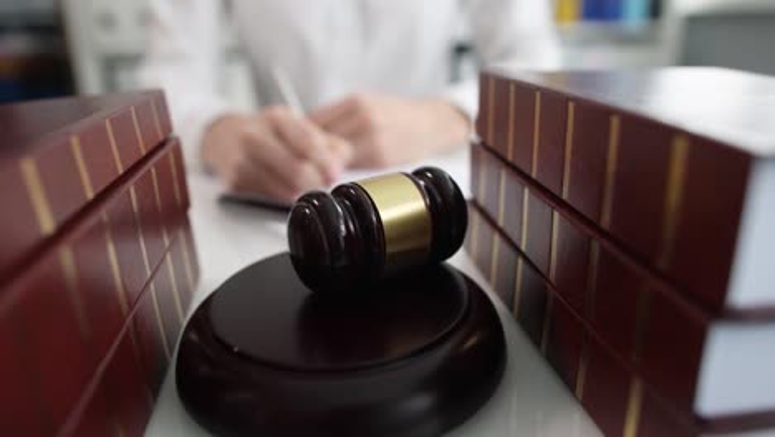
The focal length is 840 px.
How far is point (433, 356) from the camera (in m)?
0.298
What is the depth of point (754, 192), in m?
0.238
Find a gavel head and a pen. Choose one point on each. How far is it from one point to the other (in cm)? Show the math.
Gavel head: at (375, 229), depth: about 32.2 cm
Pen: at (287, 90), depth: about 82.2 cm
Gap across the image: about 15.9 cm
Depth gap = 82.2 - 32.2 = 50.0 cm
Straight-line distance = sqrt(gap across the image^2 + depth gap^2) = sqrt(15.9^2 + 50.0^2) = 52.5 cm
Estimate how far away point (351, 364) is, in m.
0.291
